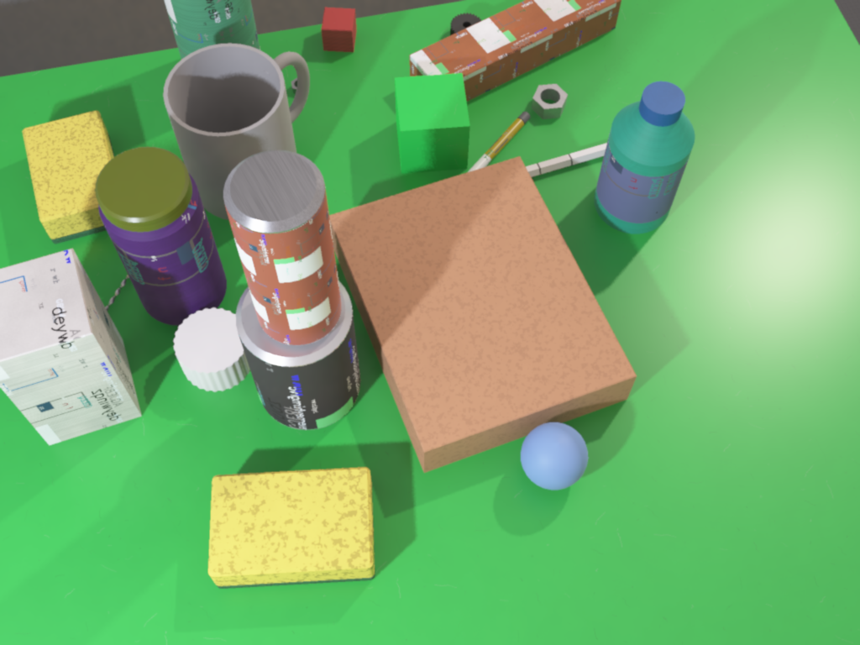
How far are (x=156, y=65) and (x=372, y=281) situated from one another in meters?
0.313

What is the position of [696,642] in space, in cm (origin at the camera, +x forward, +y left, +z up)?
(66.8, -17.2, -20.6)

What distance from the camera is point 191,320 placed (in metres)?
0.745

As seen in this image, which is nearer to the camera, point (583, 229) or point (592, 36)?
point (583, 229)

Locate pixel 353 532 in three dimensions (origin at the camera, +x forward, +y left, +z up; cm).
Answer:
(66.8, 4.9, -13.5)

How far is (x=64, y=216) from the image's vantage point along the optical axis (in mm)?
786

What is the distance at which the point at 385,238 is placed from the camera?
2.519ft

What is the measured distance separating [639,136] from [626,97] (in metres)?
0.162

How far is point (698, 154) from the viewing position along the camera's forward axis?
0.857 m

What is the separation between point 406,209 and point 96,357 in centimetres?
25.3

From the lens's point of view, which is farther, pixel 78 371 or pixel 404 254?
pixel 404 254

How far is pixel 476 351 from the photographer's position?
72.3 cm

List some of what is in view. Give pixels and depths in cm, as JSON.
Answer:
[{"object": "sponge", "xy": [291, 528], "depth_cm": 66.9}, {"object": "cap", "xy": [211, 350], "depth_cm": 73.3}]

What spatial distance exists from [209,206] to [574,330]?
0.996ft

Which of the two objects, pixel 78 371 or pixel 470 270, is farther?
pixel 470 270

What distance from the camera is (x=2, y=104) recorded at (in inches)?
34.56

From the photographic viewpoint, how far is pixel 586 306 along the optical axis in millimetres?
741

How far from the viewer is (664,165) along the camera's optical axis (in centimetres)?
74.3
